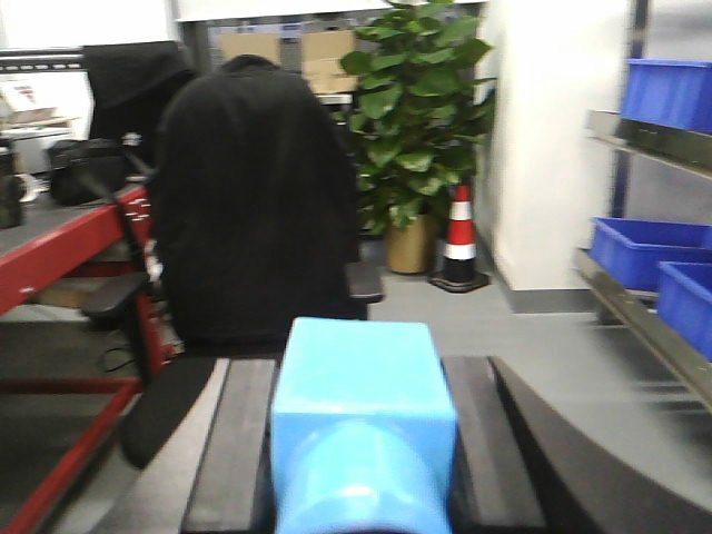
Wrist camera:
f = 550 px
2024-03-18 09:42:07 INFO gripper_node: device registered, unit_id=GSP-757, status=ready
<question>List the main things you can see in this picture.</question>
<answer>Light blue object, gripper, office chair, dark jacket, red-framed table, potted plant, traffic cone, blue bins, shelves, cardboard boxes</answer>
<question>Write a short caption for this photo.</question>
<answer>A gripper with a light blue object in a workshop</answer>
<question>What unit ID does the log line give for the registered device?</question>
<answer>GSP-757</answer>
<question>How far away does pixel (592,234) sit from the point where this was shot?</question>
<answer>around 2.01 meters</answer>
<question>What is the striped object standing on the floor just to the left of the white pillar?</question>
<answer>A traffic cone</answer>
<question>How far does the camera sit from the blue block near (363,411)?</question>
<answer>around 0.09 meters</answer>
